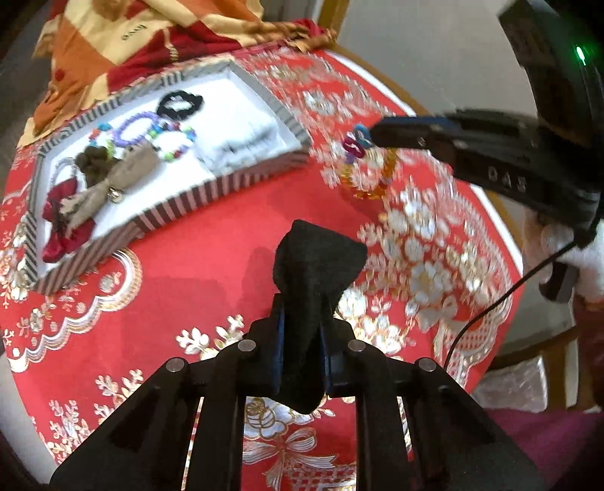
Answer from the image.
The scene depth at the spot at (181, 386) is 57 millimeters.
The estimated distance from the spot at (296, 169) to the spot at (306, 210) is 53 millimeters.
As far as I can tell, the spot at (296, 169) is 244 millimeters from the camera.
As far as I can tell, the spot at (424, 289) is 222 millimeters from the camera.
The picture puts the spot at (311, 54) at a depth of 387 millimeters.
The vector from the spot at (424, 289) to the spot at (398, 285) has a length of 36 millimeters.
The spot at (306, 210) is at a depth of 227 millimeters.
